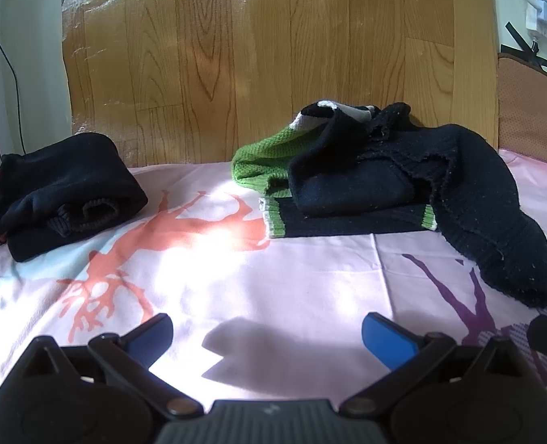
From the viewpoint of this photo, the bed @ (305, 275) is 22 cm away.
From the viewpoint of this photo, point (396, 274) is 22 cm away.
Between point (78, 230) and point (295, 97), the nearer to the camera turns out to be point (78, 230).
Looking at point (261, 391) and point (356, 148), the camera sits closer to point (261, 391).
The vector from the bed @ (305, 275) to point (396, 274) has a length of 7 cm.
